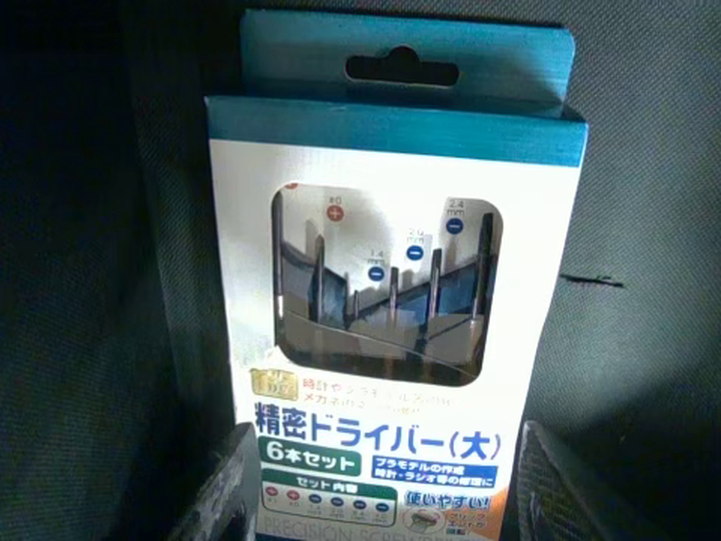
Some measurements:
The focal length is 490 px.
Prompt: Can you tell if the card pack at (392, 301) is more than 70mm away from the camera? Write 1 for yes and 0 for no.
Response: 1

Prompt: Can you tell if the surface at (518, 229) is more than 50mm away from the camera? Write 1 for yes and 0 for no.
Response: 1

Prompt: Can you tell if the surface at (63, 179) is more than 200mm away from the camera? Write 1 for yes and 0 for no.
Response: 0

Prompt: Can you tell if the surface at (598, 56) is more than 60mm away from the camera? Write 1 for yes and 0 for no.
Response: 1

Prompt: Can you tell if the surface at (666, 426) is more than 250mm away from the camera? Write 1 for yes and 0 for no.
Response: 0

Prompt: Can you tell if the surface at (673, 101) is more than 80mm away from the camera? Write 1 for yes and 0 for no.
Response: 1

